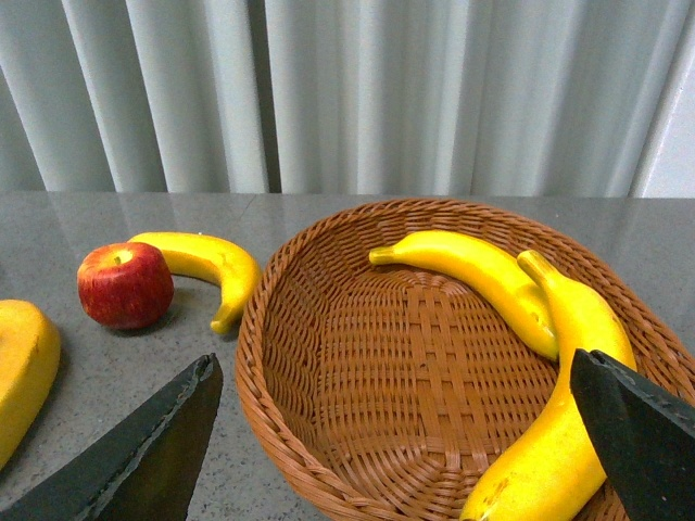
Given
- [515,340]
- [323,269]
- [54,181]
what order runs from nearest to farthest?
[515,340]
[323,269]
[54,181]

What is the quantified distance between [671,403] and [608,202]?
2.064 feet

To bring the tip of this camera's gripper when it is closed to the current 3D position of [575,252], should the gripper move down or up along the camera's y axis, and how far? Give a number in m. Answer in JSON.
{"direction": "up", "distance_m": 0.033}

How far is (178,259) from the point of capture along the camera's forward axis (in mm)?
416

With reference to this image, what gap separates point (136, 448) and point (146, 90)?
2.078ft

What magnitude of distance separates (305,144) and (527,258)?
1.360 ft

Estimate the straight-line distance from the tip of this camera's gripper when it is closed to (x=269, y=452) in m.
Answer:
0.106

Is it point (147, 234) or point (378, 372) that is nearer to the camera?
point (378, 372)

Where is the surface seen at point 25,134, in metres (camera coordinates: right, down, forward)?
(-0.487, -0.199, 0.646)

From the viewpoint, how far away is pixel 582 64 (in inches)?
21.87

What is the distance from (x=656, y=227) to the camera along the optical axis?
21.12 inches

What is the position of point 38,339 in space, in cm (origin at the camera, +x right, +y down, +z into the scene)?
(-21.5, 5.1, 29.7)

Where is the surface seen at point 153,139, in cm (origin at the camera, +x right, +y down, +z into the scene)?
(-29.4, -19.1, 64.8)

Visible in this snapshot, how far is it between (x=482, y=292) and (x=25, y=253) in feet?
1.632

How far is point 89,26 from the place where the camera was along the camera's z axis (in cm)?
54.9

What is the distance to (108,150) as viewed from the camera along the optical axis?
622mm

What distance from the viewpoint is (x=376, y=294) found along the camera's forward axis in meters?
0.385

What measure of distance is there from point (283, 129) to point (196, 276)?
0.908 ft

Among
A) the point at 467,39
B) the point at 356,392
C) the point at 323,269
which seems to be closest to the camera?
the point at 356,392

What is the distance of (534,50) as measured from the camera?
552 millimetres

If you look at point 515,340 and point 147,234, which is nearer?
point 515,340

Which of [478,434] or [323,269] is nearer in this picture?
[478,434]

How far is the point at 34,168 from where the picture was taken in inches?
26.59

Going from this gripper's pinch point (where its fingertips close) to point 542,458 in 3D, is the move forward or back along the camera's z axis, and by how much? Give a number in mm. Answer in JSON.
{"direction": "forward", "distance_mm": 89}

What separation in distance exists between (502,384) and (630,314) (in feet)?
0.304

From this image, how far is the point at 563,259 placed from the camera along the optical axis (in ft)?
1.136

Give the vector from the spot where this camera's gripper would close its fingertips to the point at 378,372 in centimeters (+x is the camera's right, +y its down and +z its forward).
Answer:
(1.3, 5.2, 20.0)
